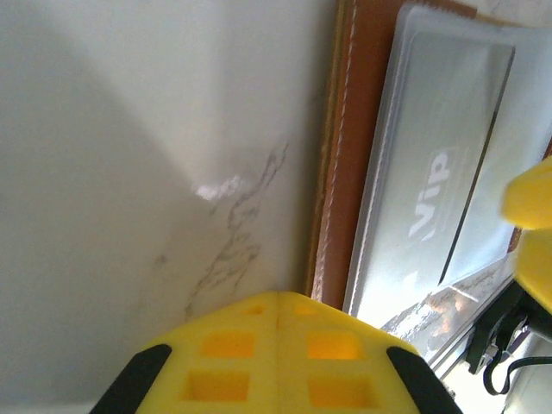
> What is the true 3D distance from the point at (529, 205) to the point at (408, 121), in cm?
It's about 7.3 cm.
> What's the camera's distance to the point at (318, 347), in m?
It's about 0.071 m away.
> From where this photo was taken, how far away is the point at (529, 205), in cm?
Maybe 11.6 cm.
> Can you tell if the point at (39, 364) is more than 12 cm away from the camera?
no
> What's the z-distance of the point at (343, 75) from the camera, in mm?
It's 68 mm away.
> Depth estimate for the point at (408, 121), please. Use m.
It's roughly 0.077 m from the lens.
